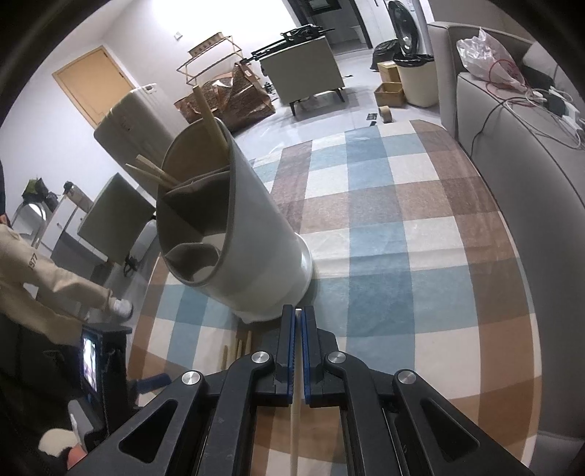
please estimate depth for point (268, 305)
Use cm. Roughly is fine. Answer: roughly 21 centimetres
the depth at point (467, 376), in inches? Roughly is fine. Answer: roughly 5 inches
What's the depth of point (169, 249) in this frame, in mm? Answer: roughly 190 millimetres
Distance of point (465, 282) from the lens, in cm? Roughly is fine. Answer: roughly 17 centimetres
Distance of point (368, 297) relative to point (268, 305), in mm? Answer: roughly 97 millimetres
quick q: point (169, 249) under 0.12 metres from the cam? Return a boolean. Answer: false
